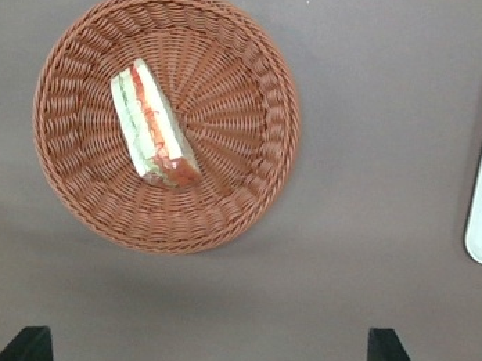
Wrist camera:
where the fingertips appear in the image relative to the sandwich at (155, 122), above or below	below
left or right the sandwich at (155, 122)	left
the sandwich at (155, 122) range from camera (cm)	54.7
